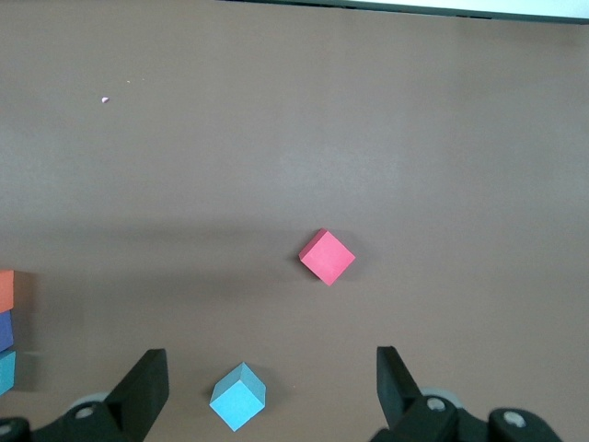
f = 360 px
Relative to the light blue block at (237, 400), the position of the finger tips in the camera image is higher.
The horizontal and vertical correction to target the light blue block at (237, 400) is 7.5cm to the left and 25.1cm down.
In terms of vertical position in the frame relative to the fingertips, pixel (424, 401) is further down.
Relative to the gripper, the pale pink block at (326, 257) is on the right.
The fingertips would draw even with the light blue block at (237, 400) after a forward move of 34.6cm.
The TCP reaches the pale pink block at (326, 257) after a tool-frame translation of 5.8cm to the right, 3.4cm down and 36.2cm forward.
